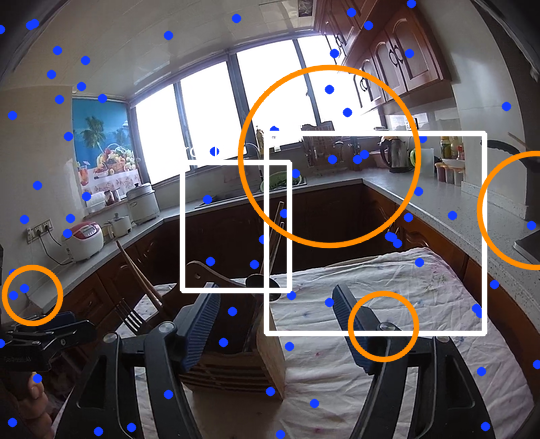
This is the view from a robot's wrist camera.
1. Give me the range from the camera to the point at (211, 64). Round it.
Roughly 156 cm.
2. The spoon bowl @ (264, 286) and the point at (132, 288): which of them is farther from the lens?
That's the point at (132, 288).
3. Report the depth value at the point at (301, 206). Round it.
Looks like 128 cm.
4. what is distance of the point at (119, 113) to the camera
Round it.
Around 159 cm.
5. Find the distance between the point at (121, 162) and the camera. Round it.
About 172 cm.
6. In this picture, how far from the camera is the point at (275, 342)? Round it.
About 22 cm.
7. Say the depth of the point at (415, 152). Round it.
The camera is 89 cm from the point at (415, 152).
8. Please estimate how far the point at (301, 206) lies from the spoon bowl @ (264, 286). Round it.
The distance is about 113 cm.
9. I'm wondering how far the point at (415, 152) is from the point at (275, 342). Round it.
Around 116 cm.
